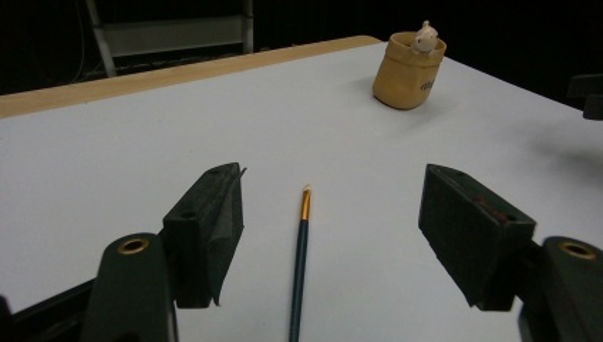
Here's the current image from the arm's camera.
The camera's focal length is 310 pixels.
pixel x=270, y=294 z-depth: 203 mm
range to pixel x=339, y=247: 237 mm
lens-to-pixel x=93, y=126 distance: 319 mm
pixel x=302, y=37 z-depth: 1933 mm
